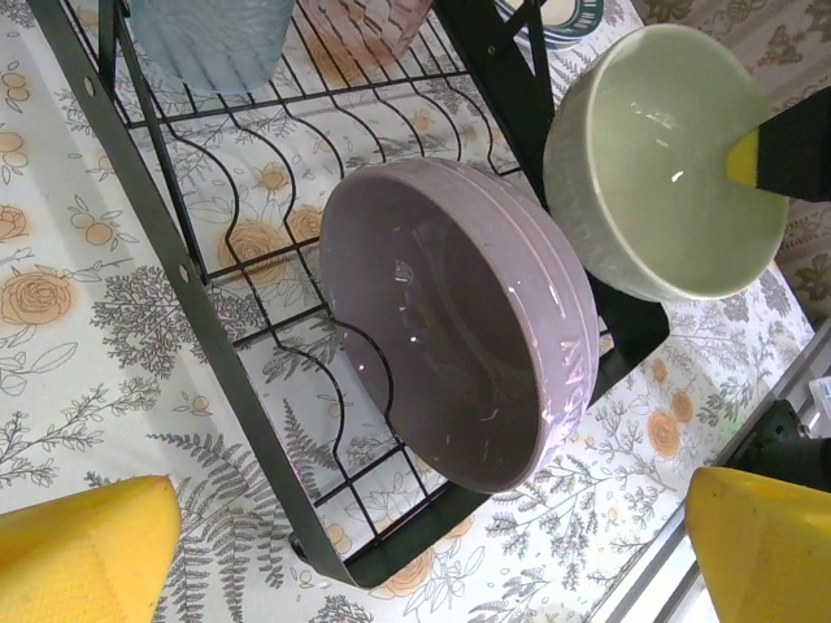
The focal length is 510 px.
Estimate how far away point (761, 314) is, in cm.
57.0
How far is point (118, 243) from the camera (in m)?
0.263
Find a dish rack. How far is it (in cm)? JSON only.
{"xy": [465, 48], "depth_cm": 40.6}
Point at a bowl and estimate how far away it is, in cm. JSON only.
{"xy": [446, 265], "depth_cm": 25.5}
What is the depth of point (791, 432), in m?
0.507
